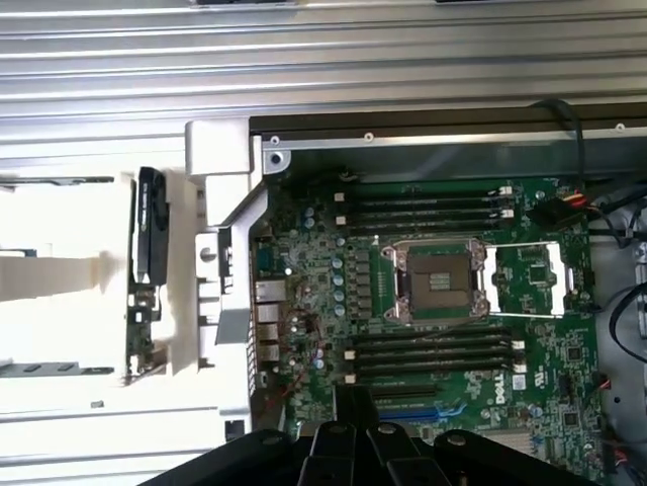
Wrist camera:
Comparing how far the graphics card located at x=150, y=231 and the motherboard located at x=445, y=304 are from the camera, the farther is the motherboard.
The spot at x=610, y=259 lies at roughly thirty-eight centimetres from the camera.
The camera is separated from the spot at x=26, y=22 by thirty-nine centimetres.
